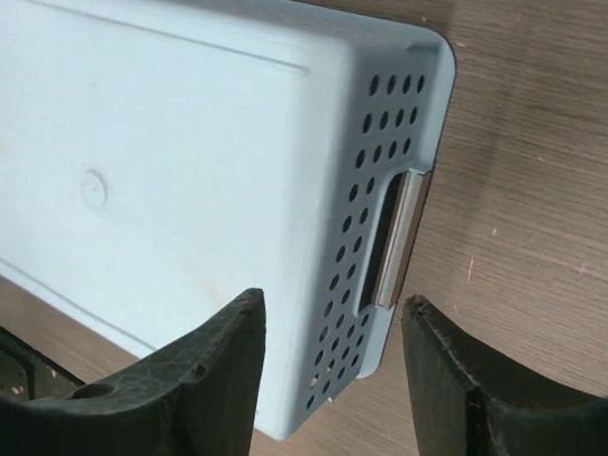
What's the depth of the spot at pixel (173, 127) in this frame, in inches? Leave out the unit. 8.5
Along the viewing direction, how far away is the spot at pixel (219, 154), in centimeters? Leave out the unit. 20.8
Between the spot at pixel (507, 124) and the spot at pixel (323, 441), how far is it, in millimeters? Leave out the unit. 249
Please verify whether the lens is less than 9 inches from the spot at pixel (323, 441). Nope
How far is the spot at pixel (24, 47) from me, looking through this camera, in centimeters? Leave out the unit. 25.6
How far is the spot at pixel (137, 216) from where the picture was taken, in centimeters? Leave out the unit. 24.7
